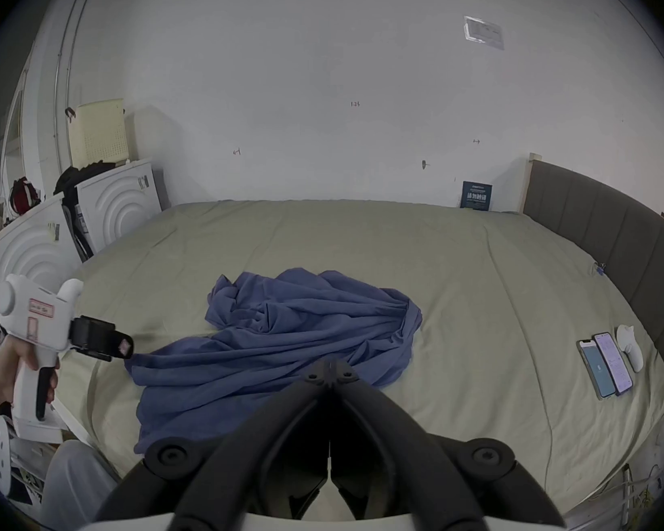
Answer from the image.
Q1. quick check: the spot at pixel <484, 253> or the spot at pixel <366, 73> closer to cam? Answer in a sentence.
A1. The spot at pixel <484, 253> is the nearer one.

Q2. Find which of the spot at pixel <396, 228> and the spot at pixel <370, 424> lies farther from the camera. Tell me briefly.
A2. The spot at pixel <396, 228>, by depth.

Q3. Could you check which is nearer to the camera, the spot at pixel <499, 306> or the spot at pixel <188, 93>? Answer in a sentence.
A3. The spot at pixel <499, 306> is in front.

